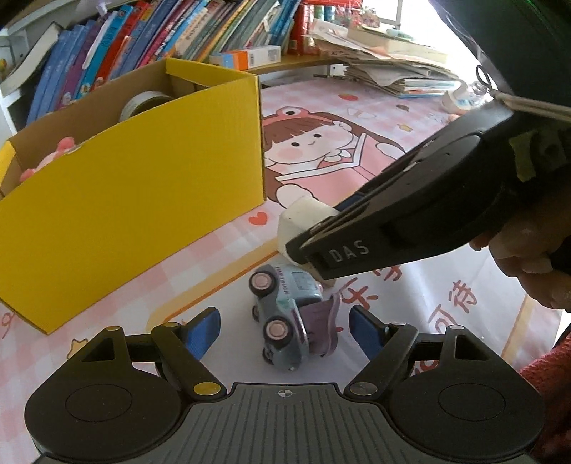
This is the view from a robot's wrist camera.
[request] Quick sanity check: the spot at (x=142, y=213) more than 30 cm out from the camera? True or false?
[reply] false
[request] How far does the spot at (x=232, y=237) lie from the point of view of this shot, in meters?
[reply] Close to 0.217 m.
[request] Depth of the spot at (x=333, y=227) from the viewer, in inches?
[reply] 4.1 in, roughly.
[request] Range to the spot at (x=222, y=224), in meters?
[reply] I'd say 0.223 m.
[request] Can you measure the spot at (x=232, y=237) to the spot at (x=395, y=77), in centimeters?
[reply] About 45.5 cm apart.
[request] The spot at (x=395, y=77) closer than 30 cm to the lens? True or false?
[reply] false
